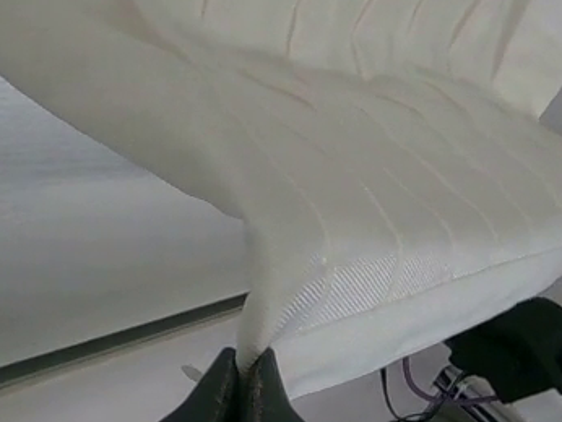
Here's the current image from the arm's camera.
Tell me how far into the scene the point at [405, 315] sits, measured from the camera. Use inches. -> It's 8 in away.
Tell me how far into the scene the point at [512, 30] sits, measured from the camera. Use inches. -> It's 15 in away.
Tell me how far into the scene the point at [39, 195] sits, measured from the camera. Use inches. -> It's 10 in away.
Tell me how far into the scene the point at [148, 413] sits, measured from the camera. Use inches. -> It's 16 in away.
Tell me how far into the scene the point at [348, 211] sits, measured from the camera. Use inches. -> It's 7 in away.
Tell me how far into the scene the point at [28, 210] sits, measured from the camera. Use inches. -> It's 10 in away.
